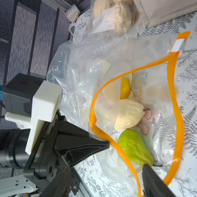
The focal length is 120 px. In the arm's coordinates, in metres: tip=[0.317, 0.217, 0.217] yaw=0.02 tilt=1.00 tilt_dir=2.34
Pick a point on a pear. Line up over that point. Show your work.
Pear: pixel (134, 149)
Going straight down, the gripper lands at: (180, 147)
Error right in the picture: about -0.077 m
Error up in the picture: about -0.006 m
Picture right, in the arm's axes = (cos(yaw), sin(yaw)) = (cos(0.02), sin(0.02)) = (1.000, 0.020)
Picture up, in the arm's axes = (-sin(yaw), cos(yaw)) = (-0.020, 1.000)
Move = error right * picture right + error up * picture up = -0.077 * (1.000, 0.020) + (-0.006) * (-0.020, 1.000) = (-0.077, -0.008) m
Goal = tip + move = (0.317, 0.217) + (-0.077, -0.008) = (0.240, 0.209) m
Distance to move = sqrt((-0.077)^2 + (-0.008)^2) = 0.077 m
Lined up before the move (within 0.02 m)? 0.077 >= 0.02, so no
